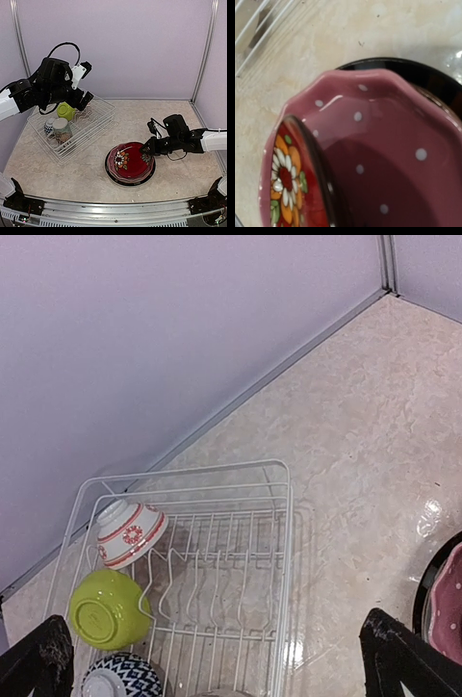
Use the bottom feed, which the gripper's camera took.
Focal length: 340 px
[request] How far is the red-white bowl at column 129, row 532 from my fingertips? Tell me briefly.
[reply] approx 335 millimeters
